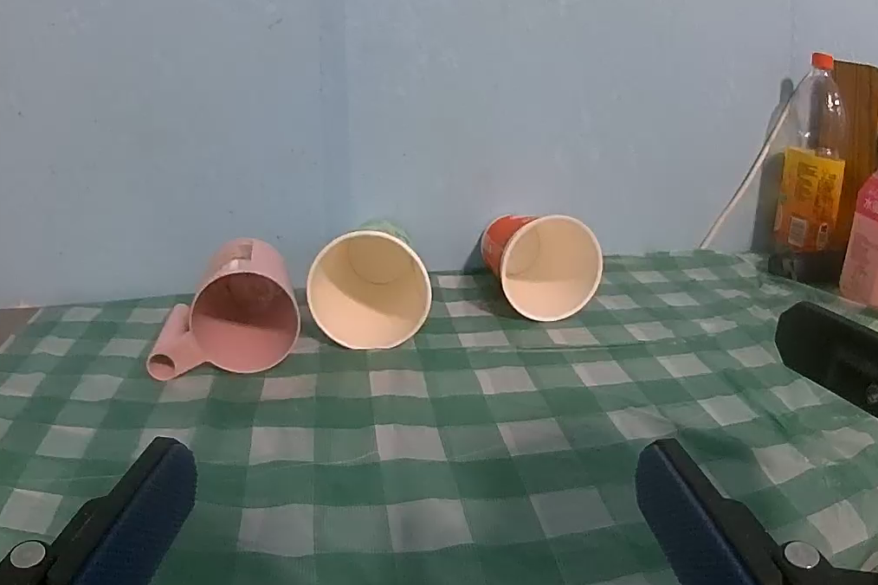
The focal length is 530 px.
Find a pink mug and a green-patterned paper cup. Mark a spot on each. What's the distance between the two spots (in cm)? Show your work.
Pink mug: at (241, 324), depth ≈ 38.9 cm
Green-patterned paper cup: at (365, 286), depth ≈ 40.9 cm
Offset in the image plane ≈ 9.9 cm
Depth offset = 40.9 − 38.9 = 2.0 cm
Distance = √(offset in the image plane² + depth offset²) = √(9.9² + 2.0²) = 10.1 cm
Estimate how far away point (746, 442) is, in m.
0.27
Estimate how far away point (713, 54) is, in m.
0.49
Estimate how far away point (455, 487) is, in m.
0.25
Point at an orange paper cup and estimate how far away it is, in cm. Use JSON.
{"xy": [548, 262], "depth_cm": 46.9}
